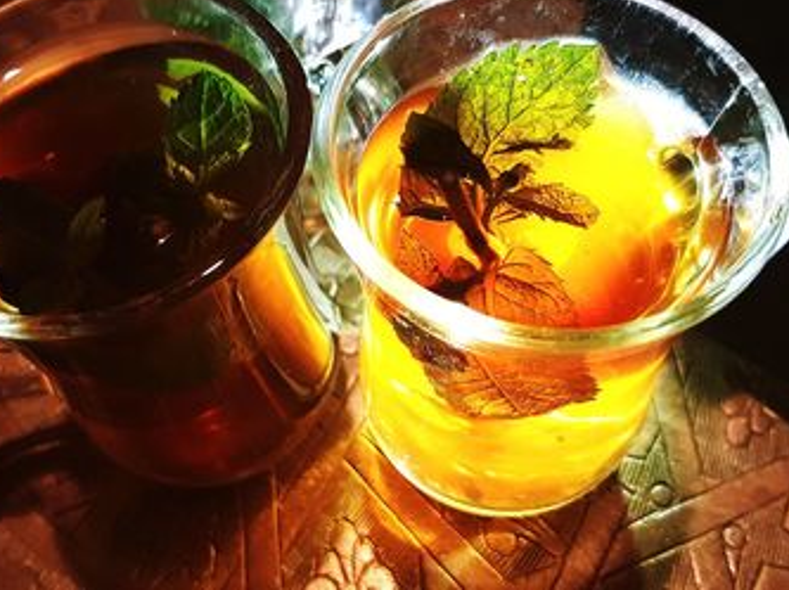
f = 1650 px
- Distance of the clear glass tumbler at (614,268) from the lens?
- Around 26.5 cm.
- Tell me how far into the scene the green mint leaf at (496,377) sits, measured from the camera.
- Around 25.2 cm.
- Estimate the mint sprig floating in tea at (489,195)'s real width, not how big it looks in the image.
- Around 3.1 cm.
- What is the distance between the camera and the glass rim at (555,335)?
- Around 23.4 cm.
- What distance is the mint sprig floating in tea at (489,195) from the camera at?
- Around 26.3 cm.
